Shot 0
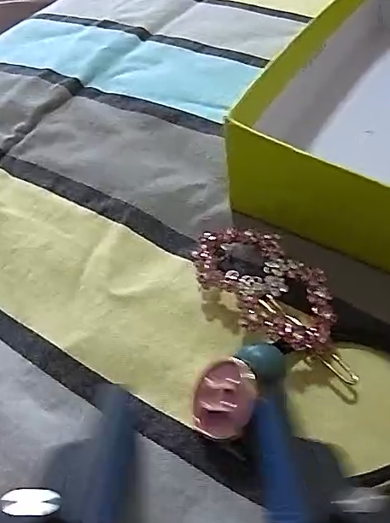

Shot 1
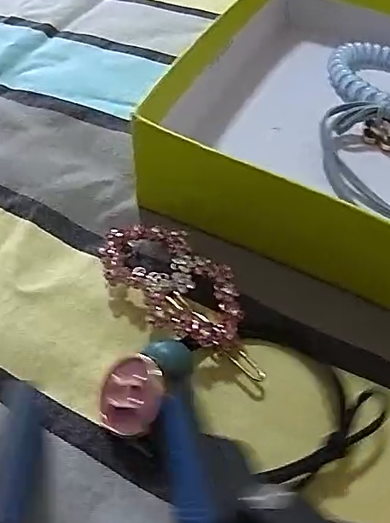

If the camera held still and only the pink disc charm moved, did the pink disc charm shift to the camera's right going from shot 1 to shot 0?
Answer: yes
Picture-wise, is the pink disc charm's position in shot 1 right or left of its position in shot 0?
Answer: left
